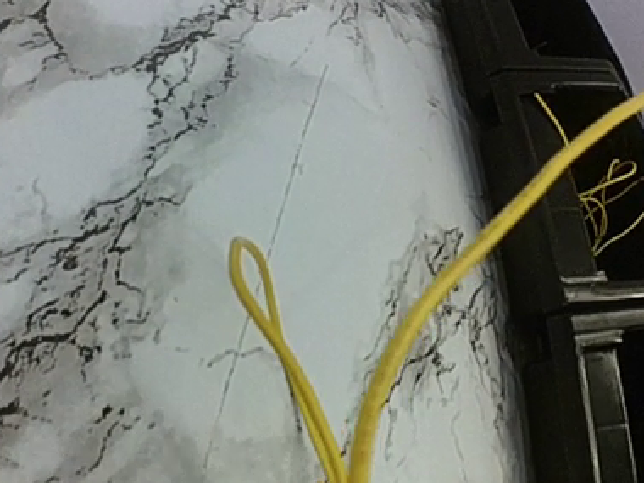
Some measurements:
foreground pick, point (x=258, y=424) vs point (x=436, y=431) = point (x=258, y=424)
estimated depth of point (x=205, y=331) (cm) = 12
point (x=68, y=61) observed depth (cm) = 11
